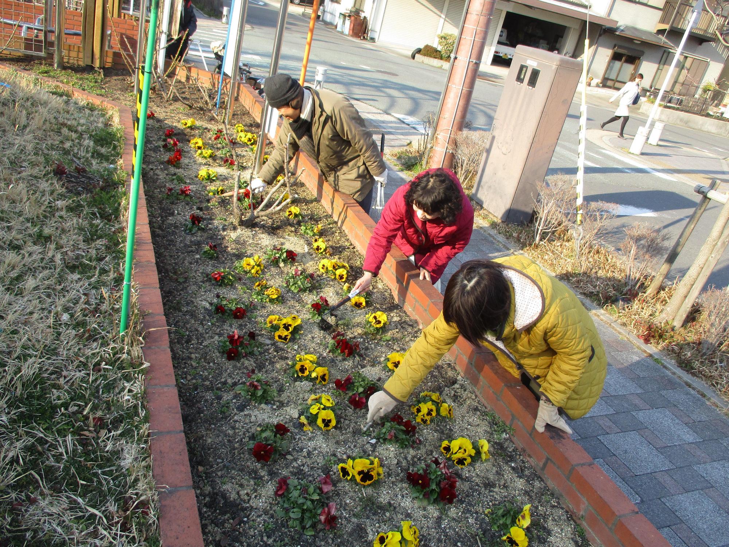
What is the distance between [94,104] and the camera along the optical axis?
5.99 m

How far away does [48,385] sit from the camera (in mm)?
2330

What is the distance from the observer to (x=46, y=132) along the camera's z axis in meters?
4.66

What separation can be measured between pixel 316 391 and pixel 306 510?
0.76 metres

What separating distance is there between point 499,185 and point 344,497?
15.1 ft

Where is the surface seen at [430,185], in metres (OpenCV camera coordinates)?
(0.37, -0.49, 2.90)

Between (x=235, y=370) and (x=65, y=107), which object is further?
(x=65, y=107)

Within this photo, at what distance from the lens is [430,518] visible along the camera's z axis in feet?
7.74

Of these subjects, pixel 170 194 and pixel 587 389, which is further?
pixel 170 194

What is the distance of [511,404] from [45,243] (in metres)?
2.99

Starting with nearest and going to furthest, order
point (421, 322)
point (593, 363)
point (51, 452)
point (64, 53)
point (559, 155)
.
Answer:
point (51, 452)
point (593, 363)
point (421, 322)
point (64, 53)
point (559, 155)

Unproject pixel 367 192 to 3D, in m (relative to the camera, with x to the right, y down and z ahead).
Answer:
(0.03, -0.71, 4.53)

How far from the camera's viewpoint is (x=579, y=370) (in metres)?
2.30

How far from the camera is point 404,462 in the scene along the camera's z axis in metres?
2.58

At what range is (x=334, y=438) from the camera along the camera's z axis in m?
2.63

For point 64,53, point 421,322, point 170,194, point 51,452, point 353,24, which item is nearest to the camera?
point 51,452

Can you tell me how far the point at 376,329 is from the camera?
11.2ft

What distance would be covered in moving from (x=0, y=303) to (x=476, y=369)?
8.46ft

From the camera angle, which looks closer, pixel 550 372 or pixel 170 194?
pixel 550 372

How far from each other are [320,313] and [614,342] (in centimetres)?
256

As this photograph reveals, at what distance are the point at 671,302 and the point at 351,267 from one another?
2.79m

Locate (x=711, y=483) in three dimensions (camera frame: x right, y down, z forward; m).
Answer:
(2.06, 1.24, 3.07)

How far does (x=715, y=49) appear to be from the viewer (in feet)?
102
